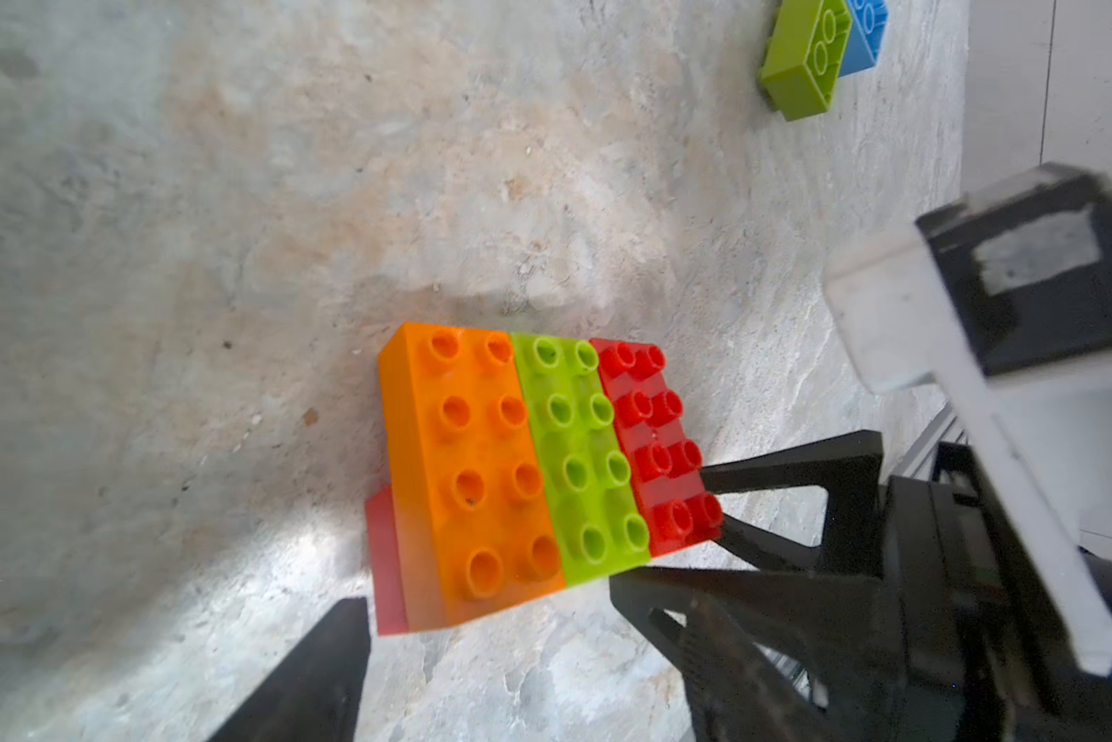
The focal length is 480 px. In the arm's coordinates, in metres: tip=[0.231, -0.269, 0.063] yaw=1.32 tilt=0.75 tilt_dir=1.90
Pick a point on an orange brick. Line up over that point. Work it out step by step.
Orange brick: at (471, 512)
Where the gripper would land: (509, 596)
Offset right in the image ≈ -0.005 m
Offset up in the image ≈ 0.016 m
Image right, in the arm's axes = (cos(yaw), sin(yaw)) = (cos(1.32), sin(1.32)) = (0.248, 0.969)
Image up, in the arm's axes = (-sin(yaw), cos(yaw)) = (-0.969, 0.248)
Move = offset right · image right + offset up · image up = -0.005 · (0.248, 0.969) + 0.016 · (-0.969, 0.248) = (-0.017, -0.001) m
Target = tip + move = (0.231, -0.269) + (-0.017, -0.001) = (0.214, -0.270) m
Distance to move = √((-0.017)² + (-0.001)²) = 0.017 m
Lined up before moving (within 0.02 m)? 0.017 < 0.02, so yes
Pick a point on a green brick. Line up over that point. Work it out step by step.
Green brick: at (598, 524)
Where the gripper would land: (509, 596)
Offset right in the image ≈ 0.030 m
Offset up in the image ≈ 0.005 m
Image right, in the arm's axes = (cos(yaw), sin(yaw)) = (cos(1.32), sin(1.32)) = (0.248, 0.969)
Image up, in the arm's axes = (-sin(yaw), cos(yaw)) = (-0.969, 0.248)
Move = offset right · image right + offset up · image up = 0.030 · (0.248, 0.969) + 0.005 · (-0.969, 0.248) = (0.003, 0.030) m
Target = tip + move = (0.231, -0.269) + (0.003, 0.030) = (0.234, -0.239) m
Distance to move = √(0.003² + 0.030²) = 0.030 m
Lined up before moving (within 0.02 m)? 0.030 ≥ 0.02, so no
